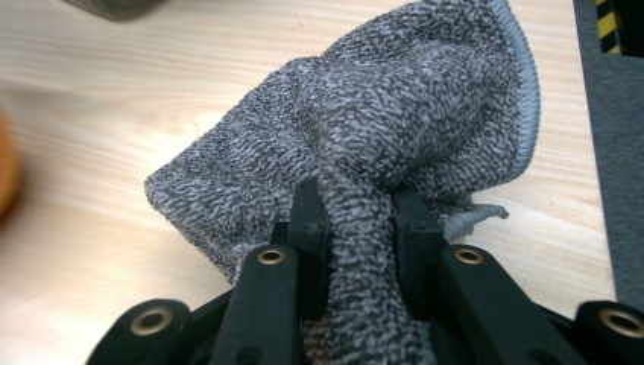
**Question:** How far apart, point to point, are pixel (81, 158) and pixel (590, 256)? (Unit: meters) Leave out the unit.
**Answer:** 0.258

**Question:** How far are pixel (173, 269) and pixel (536, 174) from each other? (Unit: meters) Leave out the unit.
**Answer:** 0.178

**Question:** Depth ordering question: pixel (590, 256) in front of pixel (389, 265) relative to the camera?
**Answer:** Nope.

**Question:** nearer the camera? pixel (608, 180) or pixel (173, 269)
**Answer:** pixel (173, 269)

**Question:** what is distance of pixel (81, 158) to the camera
(Unit: meters) Leave out the unit.
**Answer:** 0.186

**Question:** Can you estimate how far pixel (608, 180) is from pixel (389, 265)? (Unit: meters) Leave out the unit.
**Answer:** 0.982

**Question:** Judging by depth only, is pixel (544, 34) nearer to the viewer than pixel (536, 174)?
**Answer:** Nope.

